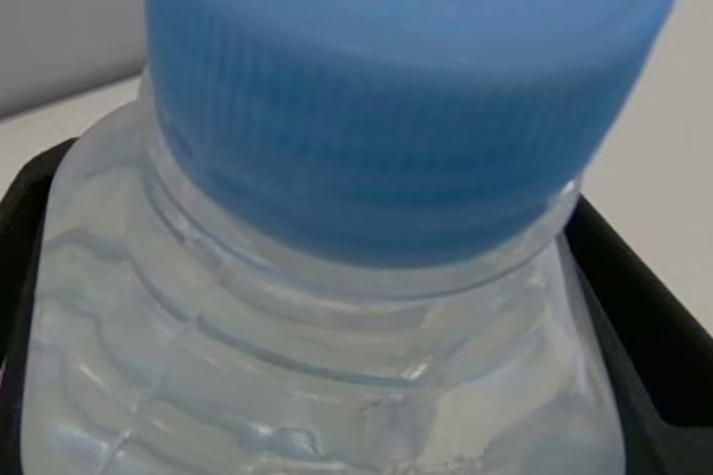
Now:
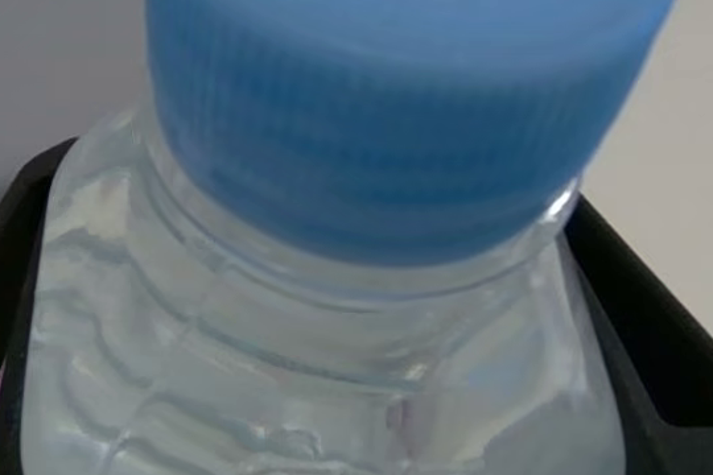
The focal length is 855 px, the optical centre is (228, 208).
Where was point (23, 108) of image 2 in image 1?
[84, 34]
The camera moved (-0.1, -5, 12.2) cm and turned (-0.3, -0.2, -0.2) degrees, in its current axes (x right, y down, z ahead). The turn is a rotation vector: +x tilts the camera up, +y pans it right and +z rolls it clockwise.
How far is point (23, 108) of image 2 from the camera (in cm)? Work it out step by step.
In image 1: (84, 34)
Lens distortion: small
Without the rotation = (84, 34) rotated by (0.3, 0.2, 0.2) degrees = (88, 29)
Shift in y = 29 − 108 = -79 px
Pixels from centre = 29 − 208 = -179 px
Depth = (focal length × move down − pixels from centre × move ahead) ÷ shift = (855 × (-5) − (-179) × 12.2) ÷ (-79) = (-4275 − (-2183.8)) ÷ (-79) = -2091.2 ÷ (-79) = 26.5 cm
